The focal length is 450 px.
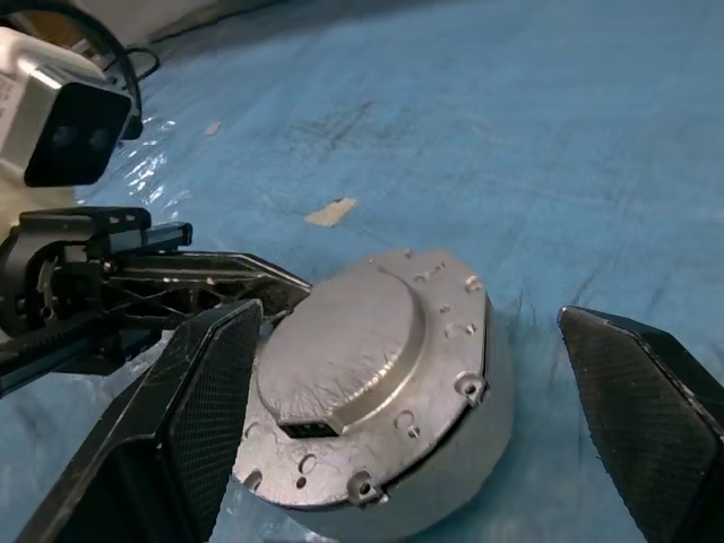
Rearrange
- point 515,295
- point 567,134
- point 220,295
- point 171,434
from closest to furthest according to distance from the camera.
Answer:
point 171,434, point 220,295, point 515,295, point 567,134

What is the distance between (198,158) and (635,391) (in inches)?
16.46

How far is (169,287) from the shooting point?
0.499 feet

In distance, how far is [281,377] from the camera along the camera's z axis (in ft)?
0.425

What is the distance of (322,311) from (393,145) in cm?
18.6

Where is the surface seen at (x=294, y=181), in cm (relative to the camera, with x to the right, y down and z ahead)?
(-4.5, -6.5, 31.7)

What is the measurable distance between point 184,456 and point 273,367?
0.070 m

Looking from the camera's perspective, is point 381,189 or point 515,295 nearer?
point 515,295

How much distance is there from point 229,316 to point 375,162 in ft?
0.737

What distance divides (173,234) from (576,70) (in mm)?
251

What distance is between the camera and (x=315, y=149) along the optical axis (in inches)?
13.31

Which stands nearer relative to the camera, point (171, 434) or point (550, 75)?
point (171, 434)

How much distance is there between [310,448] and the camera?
0.384 ft

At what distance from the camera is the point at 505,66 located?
30.9 cm

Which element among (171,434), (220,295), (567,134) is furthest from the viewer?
(567,134)

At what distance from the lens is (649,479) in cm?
7.0

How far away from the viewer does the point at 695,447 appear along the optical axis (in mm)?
62

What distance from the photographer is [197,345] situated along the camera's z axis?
7.5cm

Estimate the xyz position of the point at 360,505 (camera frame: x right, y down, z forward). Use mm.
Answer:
(1, 55, 105)

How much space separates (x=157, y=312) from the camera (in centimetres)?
15.6

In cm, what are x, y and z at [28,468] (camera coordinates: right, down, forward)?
(-17.1, 10.2, 23.1)

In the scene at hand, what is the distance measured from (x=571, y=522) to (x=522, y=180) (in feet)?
0.510

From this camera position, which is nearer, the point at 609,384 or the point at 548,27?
the point at 609,384
